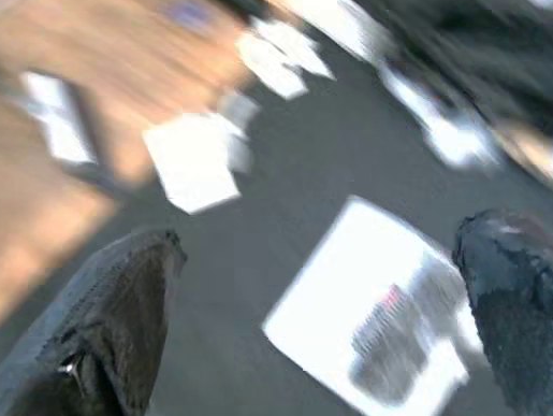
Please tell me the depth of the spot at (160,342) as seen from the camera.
Approx. 0.09 m.

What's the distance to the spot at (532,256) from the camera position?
Approx. 0.08 m.

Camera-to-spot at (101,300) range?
Approx. 0.07 m.

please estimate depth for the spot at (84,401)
Approx. 0.06 m.

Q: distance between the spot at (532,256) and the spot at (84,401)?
Approx. 0.08 m.

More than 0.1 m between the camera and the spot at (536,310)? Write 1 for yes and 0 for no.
0

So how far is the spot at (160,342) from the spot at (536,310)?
Approx. 0.07 m.

